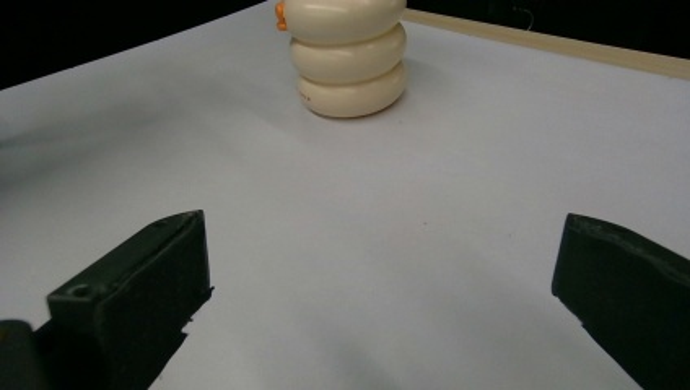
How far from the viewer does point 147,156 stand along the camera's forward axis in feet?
1.029

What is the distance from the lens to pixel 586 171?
0.232 m

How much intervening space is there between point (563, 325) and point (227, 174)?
24.0cm

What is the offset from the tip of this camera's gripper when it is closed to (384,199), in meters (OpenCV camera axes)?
(0.018, -0.004, 0.126)

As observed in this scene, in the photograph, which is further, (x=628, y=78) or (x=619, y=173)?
(x=628, y=78)

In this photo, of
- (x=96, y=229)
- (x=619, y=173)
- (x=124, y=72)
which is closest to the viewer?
(x=619, y=173)

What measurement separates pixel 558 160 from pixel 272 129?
230 mm

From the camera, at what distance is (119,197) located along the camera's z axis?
27.7 centimetres

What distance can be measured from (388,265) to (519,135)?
15.5cm

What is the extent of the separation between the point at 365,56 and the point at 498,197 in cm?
14.6

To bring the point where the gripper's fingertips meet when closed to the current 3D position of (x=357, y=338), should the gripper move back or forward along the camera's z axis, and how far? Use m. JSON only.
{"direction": "forward", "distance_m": 0.059}

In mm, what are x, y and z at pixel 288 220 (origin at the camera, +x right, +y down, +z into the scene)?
(-37, 17, 236)

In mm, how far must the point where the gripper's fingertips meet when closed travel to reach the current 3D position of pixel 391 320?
86

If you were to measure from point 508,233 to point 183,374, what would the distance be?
0.617 feet

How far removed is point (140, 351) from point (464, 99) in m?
0.311

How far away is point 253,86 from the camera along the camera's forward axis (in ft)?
1.276

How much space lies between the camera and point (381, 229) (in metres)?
0.219

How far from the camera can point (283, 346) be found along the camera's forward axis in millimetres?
174

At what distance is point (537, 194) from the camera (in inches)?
8.78

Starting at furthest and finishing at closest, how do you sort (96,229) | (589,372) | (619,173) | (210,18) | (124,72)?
(210,18), (124,72), (96,229), (619,173), (589,372)

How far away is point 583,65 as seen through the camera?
334 mm

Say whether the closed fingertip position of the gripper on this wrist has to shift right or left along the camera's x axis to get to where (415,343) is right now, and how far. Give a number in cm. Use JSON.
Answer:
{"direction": "right", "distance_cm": 2.5}

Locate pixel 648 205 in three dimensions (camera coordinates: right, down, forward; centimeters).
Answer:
(17.8, 0.6, 20.5)

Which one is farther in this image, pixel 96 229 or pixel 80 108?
pixel 80 108

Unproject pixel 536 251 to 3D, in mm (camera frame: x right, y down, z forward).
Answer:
(105, 31, 193)

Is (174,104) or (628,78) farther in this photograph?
(174,104)

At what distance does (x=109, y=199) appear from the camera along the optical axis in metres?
0.277
